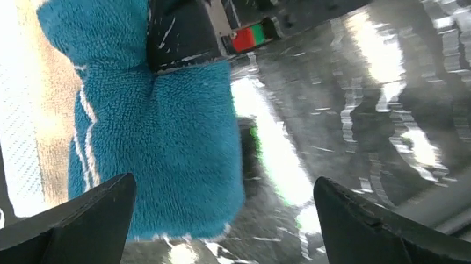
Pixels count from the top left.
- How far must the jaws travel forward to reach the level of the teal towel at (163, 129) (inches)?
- 1.0 in
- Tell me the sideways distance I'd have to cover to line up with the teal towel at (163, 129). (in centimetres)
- left: 2.8 cm
